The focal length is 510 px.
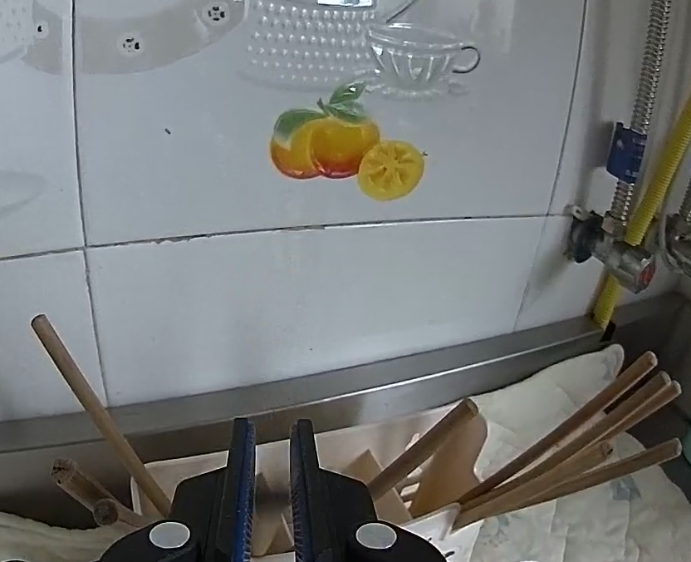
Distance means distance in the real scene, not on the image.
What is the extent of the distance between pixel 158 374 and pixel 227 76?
0.584 ft

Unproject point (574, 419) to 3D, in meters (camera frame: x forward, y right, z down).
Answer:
(0.221, 0.111, 0.064)

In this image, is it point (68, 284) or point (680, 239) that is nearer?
point (68, 284)

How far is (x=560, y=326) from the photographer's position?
0.455 metres

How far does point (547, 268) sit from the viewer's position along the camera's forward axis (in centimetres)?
41.4

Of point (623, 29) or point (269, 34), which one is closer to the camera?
point (269, 34)

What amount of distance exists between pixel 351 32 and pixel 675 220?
1.252ft

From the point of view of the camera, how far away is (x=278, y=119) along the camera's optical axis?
253 millimetres

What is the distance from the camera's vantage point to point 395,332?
1.197ft

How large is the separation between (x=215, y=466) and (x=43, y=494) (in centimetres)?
13.5

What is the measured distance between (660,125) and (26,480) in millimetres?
585

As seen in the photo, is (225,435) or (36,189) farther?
(225,435)

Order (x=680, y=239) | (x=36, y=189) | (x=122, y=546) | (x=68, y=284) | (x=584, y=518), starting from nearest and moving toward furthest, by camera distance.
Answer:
(x=122, y=546) < (x=36, y=189) < (x=68, y=284) < (x=584, y=518) < (x=680, y=239)

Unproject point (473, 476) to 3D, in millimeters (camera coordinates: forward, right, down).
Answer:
(282, 79, 114)

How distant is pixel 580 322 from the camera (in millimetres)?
466

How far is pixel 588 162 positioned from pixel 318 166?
0.240m

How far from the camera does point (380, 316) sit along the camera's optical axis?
350 mm

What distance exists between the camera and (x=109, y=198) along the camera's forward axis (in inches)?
9.11

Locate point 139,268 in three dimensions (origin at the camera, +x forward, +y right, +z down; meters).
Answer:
(0.256, -0.108, -0.008)

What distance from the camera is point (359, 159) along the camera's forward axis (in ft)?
0.939

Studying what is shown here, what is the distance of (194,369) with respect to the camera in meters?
0.302

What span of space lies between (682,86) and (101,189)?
509 mm

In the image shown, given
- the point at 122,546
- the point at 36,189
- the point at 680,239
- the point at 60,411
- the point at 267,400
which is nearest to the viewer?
the point at 122,546
